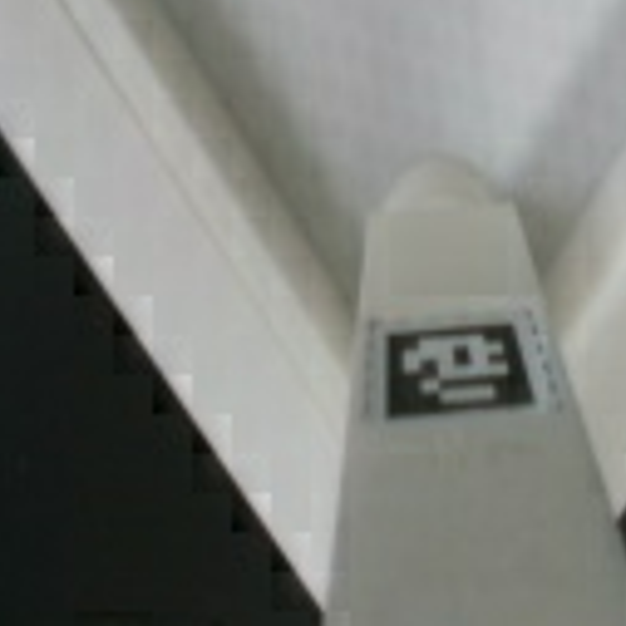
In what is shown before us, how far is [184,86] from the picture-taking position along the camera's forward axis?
176mm

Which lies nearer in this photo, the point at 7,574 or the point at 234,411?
the point at 234,411

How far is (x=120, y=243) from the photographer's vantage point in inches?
6.77

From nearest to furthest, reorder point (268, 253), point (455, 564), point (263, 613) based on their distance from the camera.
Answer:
point (455, 564) → point (268, 253) → point (263, 613)

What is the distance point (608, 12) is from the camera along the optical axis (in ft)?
0.58

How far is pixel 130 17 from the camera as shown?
0.557ft

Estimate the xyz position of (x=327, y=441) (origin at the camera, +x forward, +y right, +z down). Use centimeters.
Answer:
(17.5, 0.3, 1.6)

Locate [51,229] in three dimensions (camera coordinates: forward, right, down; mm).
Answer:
(201, -64, -12)

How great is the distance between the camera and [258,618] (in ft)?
0.70

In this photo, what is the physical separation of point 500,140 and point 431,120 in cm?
1.7

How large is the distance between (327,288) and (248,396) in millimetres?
26

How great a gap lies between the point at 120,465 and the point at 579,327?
0.12 m

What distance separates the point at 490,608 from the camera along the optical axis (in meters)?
0.07

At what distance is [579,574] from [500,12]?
118 mm

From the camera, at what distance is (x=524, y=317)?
121 millimetres

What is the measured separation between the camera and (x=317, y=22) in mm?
184

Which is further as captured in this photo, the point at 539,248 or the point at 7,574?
the point at 7,574
